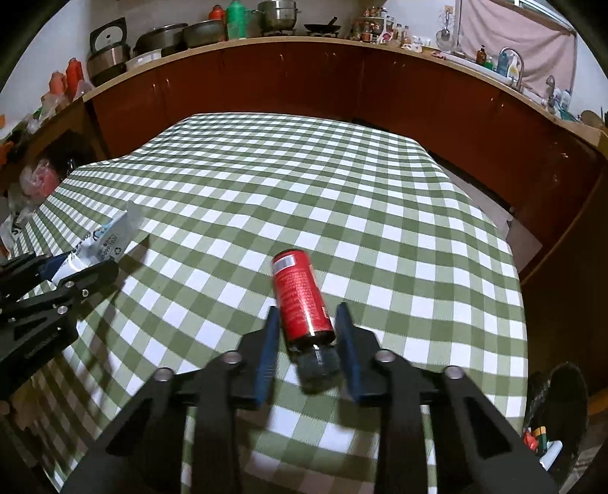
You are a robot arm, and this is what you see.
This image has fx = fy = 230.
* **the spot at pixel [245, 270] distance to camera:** 6 in
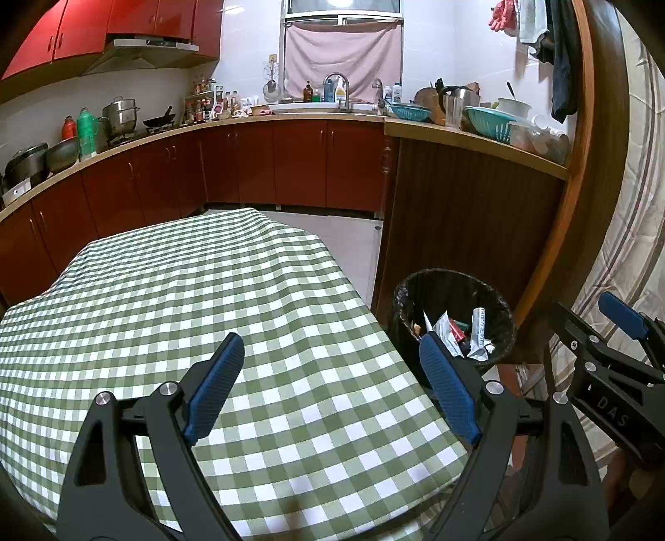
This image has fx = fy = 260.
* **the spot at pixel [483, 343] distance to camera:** 15 in
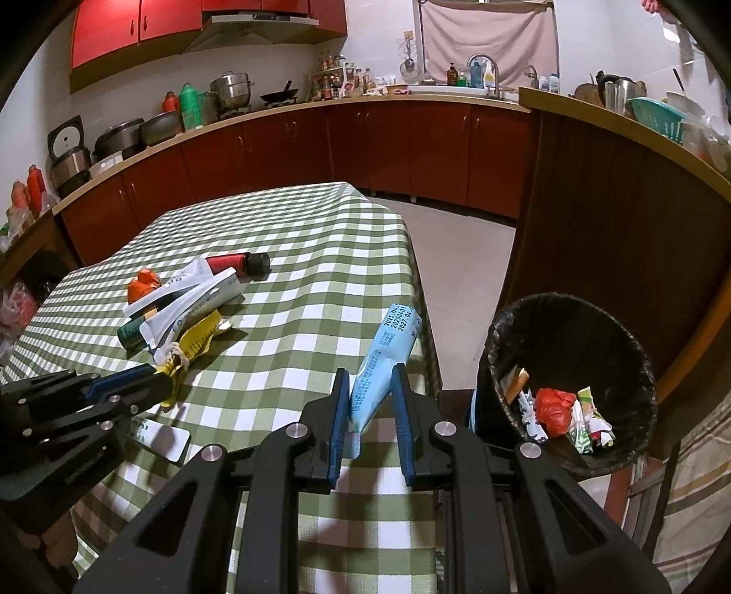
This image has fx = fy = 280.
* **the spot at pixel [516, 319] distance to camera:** 11 in
